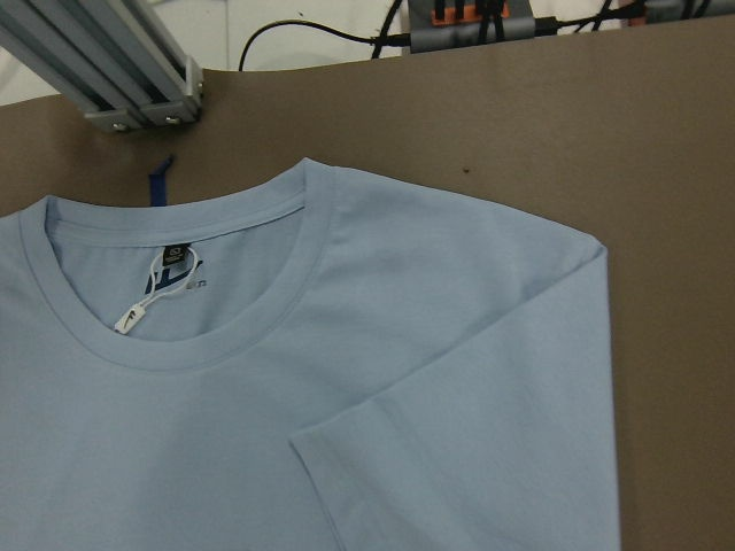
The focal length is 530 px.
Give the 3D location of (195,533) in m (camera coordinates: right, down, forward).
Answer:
(-0.092, 0.137, 0.281)

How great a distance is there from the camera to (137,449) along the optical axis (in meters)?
0.29

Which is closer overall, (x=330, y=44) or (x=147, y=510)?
(x=147, y=510)

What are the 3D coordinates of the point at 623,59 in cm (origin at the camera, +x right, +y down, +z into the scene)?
(15.1, -12.8, 31.5)

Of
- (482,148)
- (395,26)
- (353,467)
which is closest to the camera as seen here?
(353,467)

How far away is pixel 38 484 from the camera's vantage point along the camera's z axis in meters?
0.29

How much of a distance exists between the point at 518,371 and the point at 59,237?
279 millimetres

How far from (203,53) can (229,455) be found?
336 mm

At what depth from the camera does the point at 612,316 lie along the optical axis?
0.942ft

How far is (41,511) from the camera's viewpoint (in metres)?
0.29

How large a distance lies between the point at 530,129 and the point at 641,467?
0.636 feet

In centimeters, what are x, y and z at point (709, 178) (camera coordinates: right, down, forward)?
(19.1, -5.4, 29.7)

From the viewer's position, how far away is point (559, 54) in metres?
0.32

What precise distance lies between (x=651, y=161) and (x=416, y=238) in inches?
5.54

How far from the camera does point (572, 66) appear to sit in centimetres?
31.7

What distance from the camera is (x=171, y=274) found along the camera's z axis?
31.0 cm

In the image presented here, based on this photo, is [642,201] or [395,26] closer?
[642,201]

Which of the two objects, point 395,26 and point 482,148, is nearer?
point 482,148

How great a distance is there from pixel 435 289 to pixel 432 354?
0.117 feet

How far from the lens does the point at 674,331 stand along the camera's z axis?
28.3 cm

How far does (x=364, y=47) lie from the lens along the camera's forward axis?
1.403 feet

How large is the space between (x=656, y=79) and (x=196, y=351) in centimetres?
30.9

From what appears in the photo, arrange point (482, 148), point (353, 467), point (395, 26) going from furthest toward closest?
point (395, 26), point (482, 148), point (353, 467)
